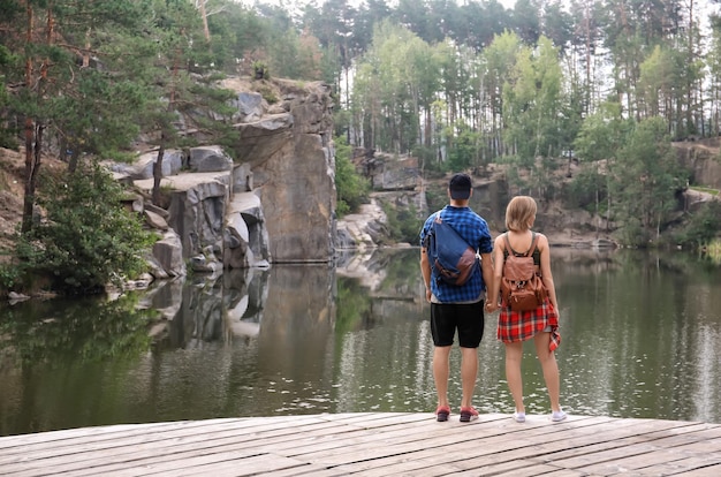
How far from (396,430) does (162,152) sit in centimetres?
3025

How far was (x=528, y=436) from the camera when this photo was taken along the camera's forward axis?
515 centimetres

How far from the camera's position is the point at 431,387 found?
12.5 m

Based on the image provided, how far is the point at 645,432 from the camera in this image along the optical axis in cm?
524

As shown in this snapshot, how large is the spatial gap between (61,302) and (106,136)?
14.9 ft

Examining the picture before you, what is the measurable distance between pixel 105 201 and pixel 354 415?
19486 millimetres

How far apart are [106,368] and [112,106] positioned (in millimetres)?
10221

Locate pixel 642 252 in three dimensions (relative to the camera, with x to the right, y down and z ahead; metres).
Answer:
(18.00, 0.92, 54.09)

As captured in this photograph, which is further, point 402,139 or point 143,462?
point 402,139

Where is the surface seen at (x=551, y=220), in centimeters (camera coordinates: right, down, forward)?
(1529, -143, 6788)

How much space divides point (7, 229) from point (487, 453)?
21651 millimetres

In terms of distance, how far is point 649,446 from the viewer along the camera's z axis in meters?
4.90

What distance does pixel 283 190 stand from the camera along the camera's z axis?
43.8 meters

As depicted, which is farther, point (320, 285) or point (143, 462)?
point (320, 285)

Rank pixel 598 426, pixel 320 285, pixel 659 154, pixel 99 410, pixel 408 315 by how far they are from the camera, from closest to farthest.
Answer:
pixel 598 426 < pixel 99 410 < pixel 408 315 < pixel 320 285 < pixel 659 154

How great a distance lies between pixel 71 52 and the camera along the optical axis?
22953 millimetres

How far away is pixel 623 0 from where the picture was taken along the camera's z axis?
79438mm

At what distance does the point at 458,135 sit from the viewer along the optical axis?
75375 millimetres

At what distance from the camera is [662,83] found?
6544cm

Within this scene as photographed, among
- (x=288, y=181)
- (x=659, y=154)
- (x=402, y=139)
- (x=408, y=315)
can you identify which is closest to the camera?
(x=408, y=315)

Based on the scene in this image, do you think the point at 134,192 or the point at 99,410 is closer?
the point at 99,410

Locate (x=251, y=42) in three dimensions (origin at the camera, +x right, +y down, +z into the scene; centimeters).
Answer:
(-769, -1388, 5981)

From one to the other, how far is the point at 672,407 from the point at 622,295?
15.1m
